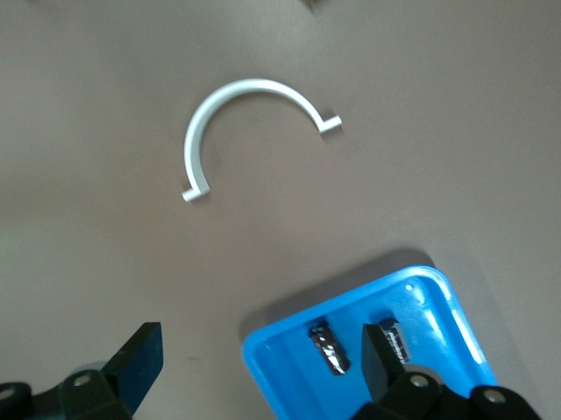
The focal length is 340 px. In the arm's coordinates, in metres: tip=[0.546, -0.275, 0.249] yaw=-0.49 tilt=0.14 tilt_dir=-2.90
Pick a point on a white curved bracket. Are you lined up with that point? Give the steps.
White curved bracket: pixel (238, 87)
Spot straight below the gripper: (297, 226)
Gap right in the picture ~ -0.060 m
Gap up in the picture ~ 0.159 m
Picture right, in the arm's axes = (cos(yaw), sin(yaw)) = (cos(-0.49), sin(-0.49)) = (0.882, -0.471)
Picture up, in the arm's axes = (-sin(yaw), cos(yaw)) = (0.471, 0.882)
Move = gap right * picture right + gap up * picture up = -0.060 * (0.882, -0.471) + 0.159 * (0.471, 0.882) = (0.022, 0.168) m
Goal = tip + move = (0.546, -0.275) + (0.022, 0.168) = (0.568, -0.107) m
Distance to move = sqrt(0.022**2 + 0.168**2) = 0.169 m
Lined up (within 0.02 m)? 0.169 >= 0.02, so no
